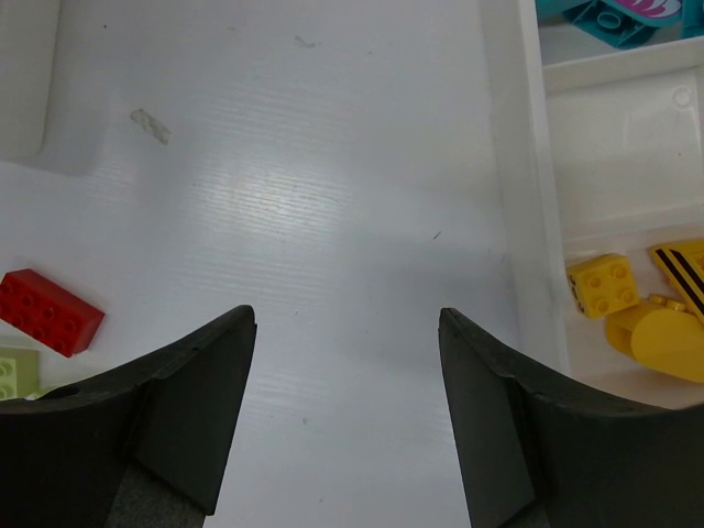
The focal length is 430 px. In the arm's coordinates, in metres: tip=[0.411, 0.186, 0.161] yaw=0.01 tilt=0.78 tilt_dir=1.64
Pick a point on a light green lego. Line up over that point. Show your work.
Light green lego: pixel (18, 362)
Spot straight below the gripper: (368, 270)
Error right in the image ≈ -0.240 m
Error up in the image ≈ -0.064 m
Image right, in the arm's axes = (cos(yaw), sin(yaw)) = (cos(0.01), sin(0.01)) = (1.000, 0.010)
Image up, in the arm's axes = (-sin(yaw), cos(yaw)) = (-0.010, 1.000)
Move = error right · image right + error up · image up = -0.240 · (1.000, 0.010) + (-0.064) · (-0.010, 1.000) = (-0.239, -0.066) m
Target = tip + move = (0.411, 0.186) + (-0.239, -0.066) = (0.172, 0.120) m
Distance to move = √((-0.239)² + (-0.066)²) = 0.248 m
Already lined up (within 0.02 m)? 0.248 ≥ 0.02, so no
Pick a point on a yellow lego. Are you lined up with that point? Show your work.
Yellow lego: pixel (602, 283)
Spot straight below the gripper: (368, 270)
Error right in the image ≈ 0.144 m
Error up in the image ≈ -0.004 m
Image right, in the arm's axes = (cos(yaw), sin(yaw)) = (cos(0.01), sin(0.01)) = (1.000, 0.010)
Image up, in the arm's axes = (-sin(yaw), cos(yaw)) = (-0.010, 1.000)
Move = error right · image right + error up · image up = 0.144 · (1.000, 0.010) + (-0.004) · (-0.010, 1.000) = (0.144, -0.003) m
Target = tip + move = (0.411, 0.186) + (0.144, -0.003) = (0.555, 0.183) m
Distance to move = √(0.144² + (-0.003)²) = 0.144 m
Lined up (within 0.02 m)? 0.144 ≥ 0.02, so no
